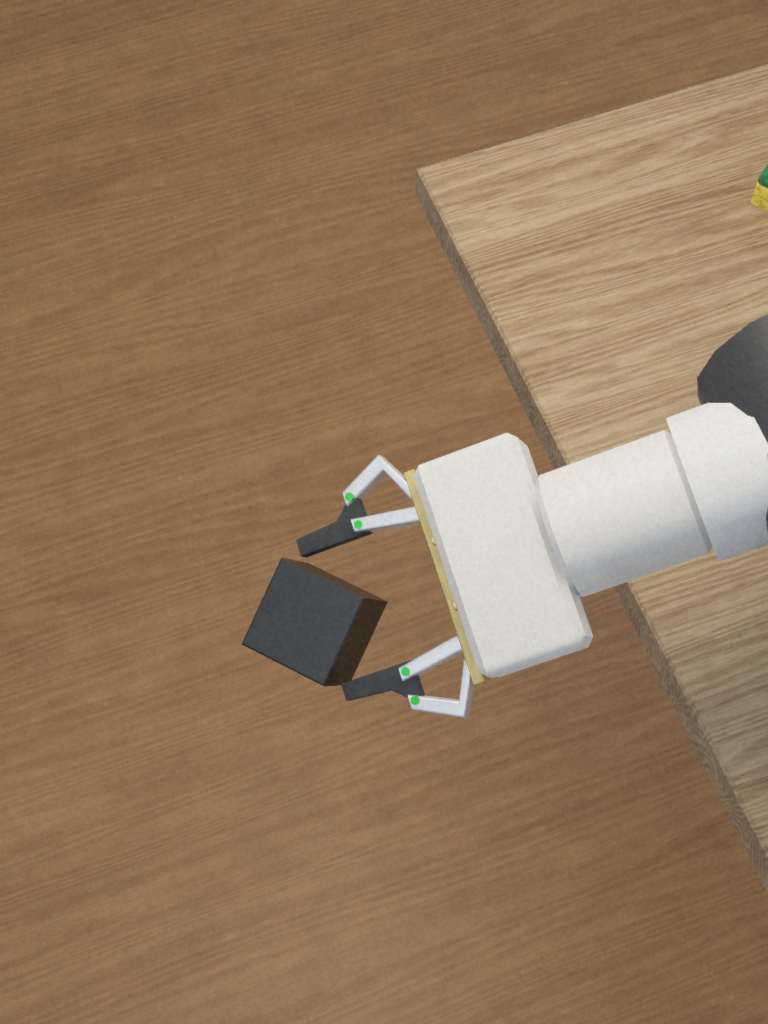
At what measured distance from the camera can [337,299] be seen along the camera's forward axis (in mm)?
2008

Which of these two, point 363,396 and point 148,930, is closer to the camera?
point 148,930

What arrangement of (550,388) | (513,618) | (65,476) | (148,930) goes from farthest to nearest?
(65,476), (148,930), (550,388), (513,618)

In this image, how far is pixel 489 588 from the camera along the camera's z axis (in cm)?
73.8

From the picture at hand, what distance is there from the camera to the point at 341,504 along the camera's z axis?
1.863 m

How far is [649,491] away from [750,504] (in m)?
0.047

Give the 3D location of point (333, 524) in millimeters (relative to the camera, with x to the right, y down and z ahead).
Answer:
(-26, 6, 777)

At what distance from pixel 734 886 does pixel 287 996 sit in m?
0.495

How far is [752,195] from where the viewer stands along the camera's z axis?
102.0 centimetres

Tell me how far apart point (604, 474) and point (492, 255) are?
1.026ft

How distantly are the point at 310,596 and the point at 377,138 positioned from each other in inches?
58.87

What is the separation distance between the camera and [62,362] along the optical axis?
196.0 cm

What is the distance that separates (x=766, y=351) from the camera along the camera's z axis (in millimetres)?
702

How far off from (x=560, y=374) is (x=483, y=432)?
96.1 centimetres

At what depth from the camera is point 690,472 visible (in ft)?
2.309

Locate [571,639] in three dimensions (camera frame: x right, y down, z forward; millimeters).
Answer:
(90, 61, 726)

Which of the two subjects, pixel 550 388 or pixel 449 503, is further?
pixel 550 388

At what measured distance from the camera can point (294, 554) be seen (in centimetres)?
183.1

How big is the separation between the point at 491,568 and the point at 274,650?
11.7 centimetres

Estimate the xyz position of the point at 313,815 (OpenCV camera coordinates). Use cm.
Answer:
(-7.8, 33.6, 167.9)

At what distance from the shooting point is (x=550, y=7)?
7.414 feet

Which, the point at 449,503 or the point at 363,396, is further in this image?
the point at 363,396

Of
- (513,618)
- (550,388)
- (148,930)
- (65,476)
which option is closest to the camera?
(513,618)
